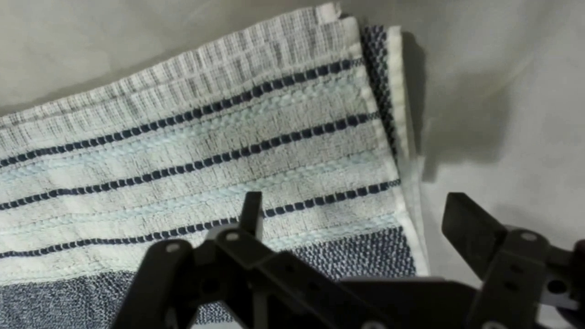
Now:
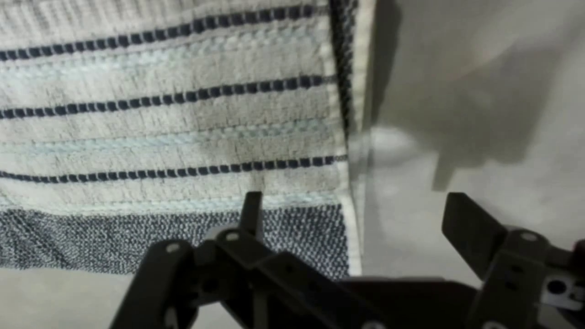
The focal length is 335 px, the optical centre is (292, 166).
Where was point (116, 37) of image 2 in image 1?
[191, 111]
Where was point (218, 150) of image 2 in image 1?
[283, 192]
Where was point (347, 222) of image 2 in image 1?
[410, 243]
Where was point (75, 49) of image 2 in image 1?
[158, 126]
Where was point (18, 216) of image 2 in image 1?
[109, 278]
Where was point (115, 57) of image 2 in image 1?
[191, 127]
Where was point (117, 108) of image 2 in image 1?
[193, 168]
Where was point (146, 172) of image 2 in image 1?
[220, 221]
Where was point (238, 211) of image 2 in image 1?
[306, 245]
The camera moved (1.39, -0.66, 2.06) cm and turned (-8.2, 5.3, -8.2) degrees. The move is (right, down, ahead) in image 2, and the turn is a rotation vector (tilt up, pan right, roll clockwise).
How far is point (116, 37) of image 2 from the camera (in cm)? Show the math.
Same point in image 1: (191, 111)
Lens distortion: small
With the camera's turn undone = (191, 111) rotated by (8.2, -5.3, 8.2) degrees = (165, 40)
Disparity in x = 165 - 116 = 49 px
Pixels from centre = 165 - 292 = -127 px
Depth = (focal length × move right - pixels from centre × move ahead) / disparity = (335 × 1.39 - (-127) × 2.06) / 49 = (465.65 - (-261.62)) / 49 = 727.27 / 49 = 14.8 cm
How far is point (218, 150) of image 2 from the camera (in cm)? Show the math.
Same point in image 1: (283, 192)
Lens distortion: small
With the camera's turn undone = (283, 192) rotated by (8.2, -5.3, 8.2) degrees = (252, 140)
Disparity in x = 252 - 218 = 34 px
Pixels from centre = 252 - 292 = -40 px
Depth = (focal length × move right - pixels from centre × move ahead) / disparity = (335 × 1.39 - (-40) × 2.06) / 34 = (465.65 - (-82.4)) / 34 = 548.05 / 34 = 16.1 cm
